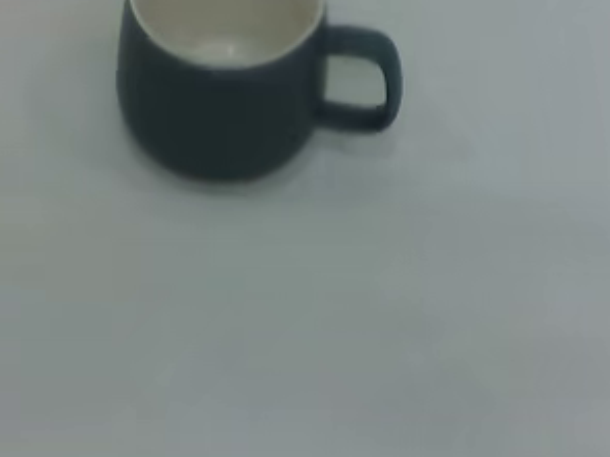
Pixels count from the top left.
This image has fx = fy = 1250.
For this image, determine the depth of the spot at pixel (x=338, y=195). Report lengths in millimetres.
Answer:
574
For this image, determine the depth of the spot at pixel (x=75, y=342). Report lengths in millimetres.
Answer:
521
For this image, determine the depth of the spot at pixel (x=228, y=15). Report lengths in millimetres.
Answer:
573
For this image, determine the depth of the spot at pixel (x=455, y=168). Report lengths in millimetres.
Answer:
588
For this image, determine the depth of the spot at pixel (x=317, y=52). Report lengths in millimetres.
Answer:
528
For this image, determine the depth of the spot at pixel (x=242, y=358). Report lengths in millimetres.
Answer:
526
